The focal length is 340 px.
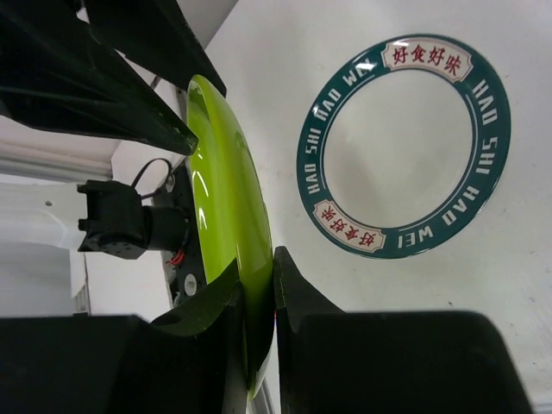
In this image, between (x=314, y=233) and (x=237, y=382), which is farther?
(x=314, y=233)

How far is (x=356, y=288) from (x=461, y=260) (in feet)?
0.294

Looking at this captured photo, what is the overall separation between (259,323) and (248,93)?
0.378 metres

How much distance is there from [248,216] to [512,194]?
0.653 feet

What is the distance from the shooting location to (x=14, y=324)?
0.110 ft

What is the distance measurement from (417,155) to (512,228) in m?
0.082

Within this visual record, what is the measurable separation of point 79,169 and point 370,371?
2.626ft

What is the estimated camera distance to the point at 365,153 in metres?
0.294

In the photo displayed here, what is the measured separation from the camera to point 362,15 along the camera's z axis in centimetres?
31.8

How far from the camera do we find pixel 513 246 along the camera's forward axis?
0.217 meters

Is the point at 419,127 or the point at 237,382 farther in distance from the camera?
the point at 419,127

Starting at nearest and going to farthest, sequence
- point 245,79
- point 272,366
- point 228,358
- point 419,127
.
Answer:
1. point 228,358
2. point 419,127
3. point 272,366
4. point 245,79

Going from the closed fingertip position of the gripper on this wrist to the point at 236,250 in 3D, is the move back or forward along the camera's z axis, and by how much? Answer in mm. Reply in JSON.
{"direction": "back", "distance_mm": 48}

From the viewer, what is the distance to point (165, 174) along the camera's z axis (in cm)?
56.0

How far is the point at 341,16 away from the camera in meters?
0.336

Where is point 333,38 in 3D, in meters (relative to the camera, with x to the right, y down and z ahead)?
(0.056, -0.173, 0.342)

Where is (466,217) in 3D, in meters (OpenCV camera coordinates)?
(0.124, 0.005, 0.222)

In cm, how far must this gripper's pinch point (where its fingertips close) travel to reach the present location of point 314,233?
18.9

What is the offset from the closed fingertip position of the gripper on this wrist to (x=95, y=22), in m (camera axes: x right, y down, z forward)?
(-0.084, -0.111, 0.017)

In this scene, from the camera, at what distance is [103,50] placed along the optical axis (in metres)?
0.127

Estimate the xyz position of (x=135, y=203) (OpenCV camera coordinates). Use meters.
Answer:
(-0.176, -0.007, 0.423)

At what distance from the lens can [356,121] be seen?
0.303m

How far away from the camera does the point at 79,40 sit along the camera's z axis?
12.0cm

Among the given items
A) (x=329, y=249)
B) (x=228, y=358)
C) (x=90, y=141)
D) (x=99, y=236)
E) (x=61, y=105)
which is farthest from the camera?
(x=90, y=141)

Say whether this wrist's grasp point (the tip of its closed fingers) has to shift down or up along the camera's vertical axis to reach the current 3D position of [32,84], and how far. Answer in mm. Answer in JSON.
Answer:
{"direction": "up", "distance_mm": 70}

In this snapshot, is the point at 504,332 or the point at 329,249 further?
the point at 329,249

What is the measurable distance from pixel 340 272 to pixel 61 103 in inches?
9.55
